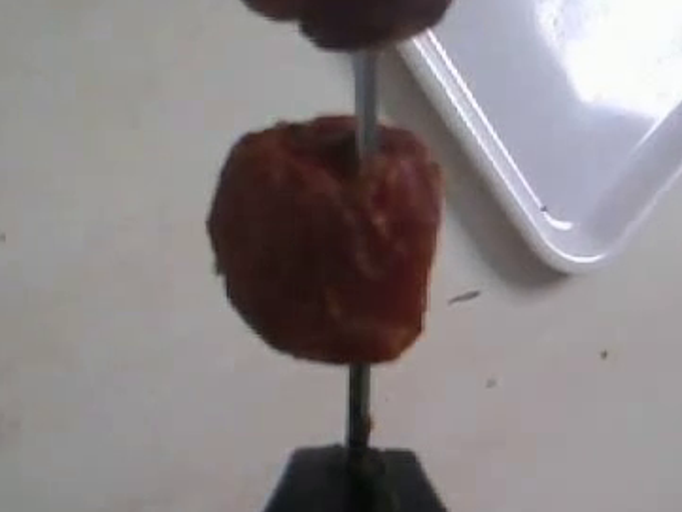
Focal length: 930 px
**Question:** Can you tell me whether point (x=159, y=227) or point (x=463, y=201) is closer to the camera?
Options: point (x=159, y=227) | point (x=463, y=201)
**Answer:** point (x=159, y=227)

**Question:** Let me know the depth of point (x=577, y=51).
Options: 13.5 in | 7.2 in
**Answer:** 13.5 in

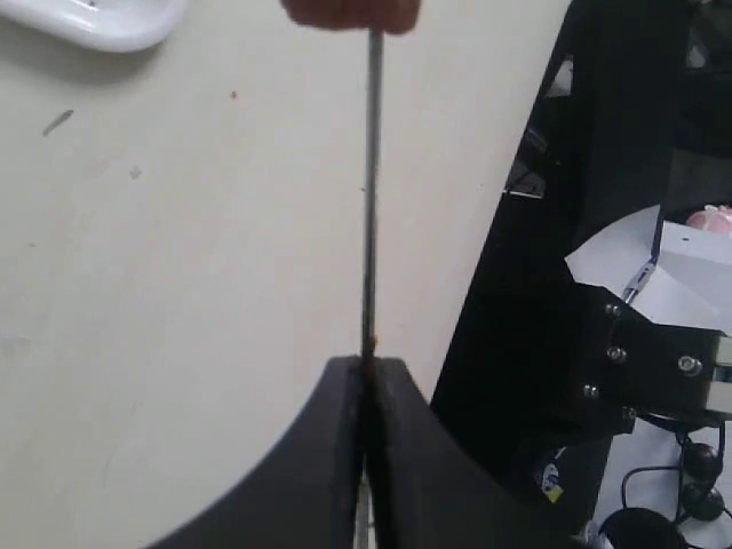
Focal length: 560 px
**Question:** Can you tell me whether point (x=512, y=303) or point (x=383, y=326) is closer to the camera?
Options: point (x=383, y=326) | point (x=512, y=303)
**Answer:** point (x=383, y=326)

**Question:** Let me know the depth of point (x=313, y=126).
Options: 10.5 in | 6.2 in
**Answer:** 10.5 in

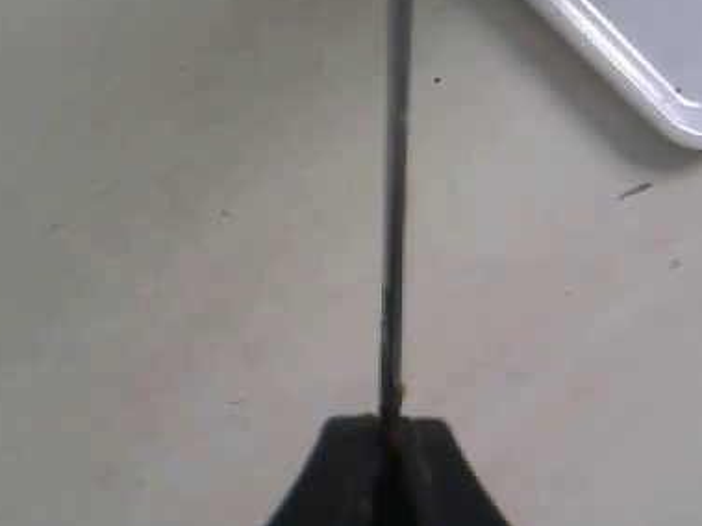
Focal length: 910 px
**Question:** Let me know the depth of point (x=338, y=249).
Options: 12.3 in | 17.9 in
**Answer:** 12.3 in

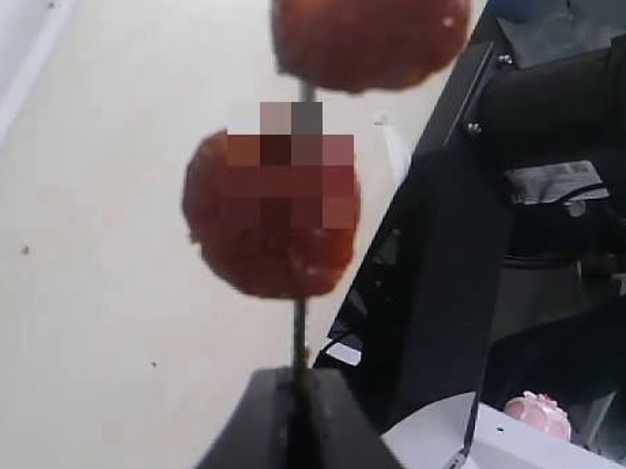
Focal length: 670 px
**Question:** Let me know the depth of point (x=18, y=112).
Options: 21.1 in | 10.4 in
**Answer:** 10.4 in

